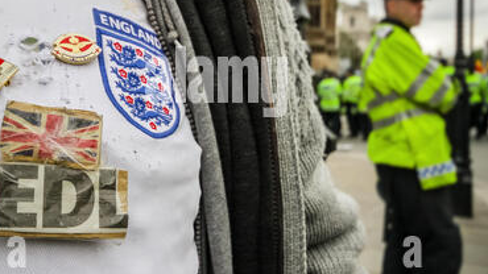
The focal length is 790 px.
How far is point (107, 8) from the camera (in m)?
2.070
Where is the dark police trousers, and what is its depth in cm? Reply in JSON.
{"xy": [420, 225], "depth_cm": 389.5}
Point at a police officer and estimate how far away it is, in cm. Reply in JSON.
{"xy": [410, 140], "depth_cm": 389.6}
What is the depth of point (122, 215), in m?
1.949
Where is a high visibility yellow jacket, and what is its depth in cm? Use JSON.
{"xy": [408, 106], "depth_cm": 393.5}
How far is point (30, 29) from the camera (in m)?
2.004
